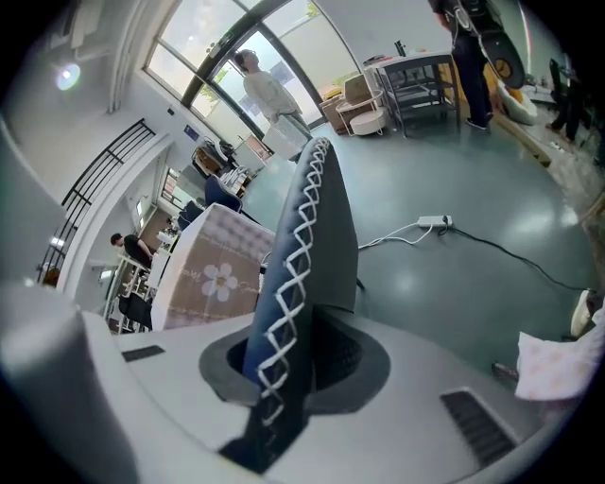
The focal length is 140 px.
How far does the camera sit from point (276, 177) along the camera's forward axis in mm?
2432

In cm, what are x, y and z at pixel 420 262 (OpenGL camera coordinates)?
(65.4, -12.4, -64.6)

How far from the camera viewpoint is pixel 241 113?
2.554 metres

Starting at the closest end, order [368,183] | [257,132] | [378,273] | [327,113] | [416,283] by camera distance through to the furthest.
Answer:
[416,283] → [378,273] → [368,183] → [327,113] → [257,132]

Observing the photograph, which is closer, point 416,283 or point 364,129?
point 416,283

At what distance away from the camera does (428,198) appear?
0.769 metres

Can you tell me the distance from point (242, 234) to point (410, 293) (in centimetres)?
94.9

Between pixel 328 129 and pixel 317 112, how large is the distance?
65.6cm

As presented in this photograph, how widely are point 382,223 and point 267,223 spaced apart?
1.381 meters

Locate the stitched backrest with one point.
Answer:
[302,256]

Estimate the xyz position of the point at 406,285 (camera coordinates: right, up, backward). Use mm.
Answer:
(562, -241, -638)

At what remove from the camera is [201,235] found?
556 millimetres

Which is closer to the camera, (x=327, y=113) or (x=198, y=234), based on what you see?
(x=198, y=234)

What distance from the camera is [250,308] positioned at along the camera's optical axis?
696 millimetres

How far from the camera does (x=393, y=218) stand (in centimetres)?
86.5

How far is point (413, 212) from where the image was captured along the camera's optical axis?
31.32 inches

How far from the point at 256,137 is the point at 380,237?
374.2 cm

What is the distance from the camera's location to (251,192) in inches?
109.79
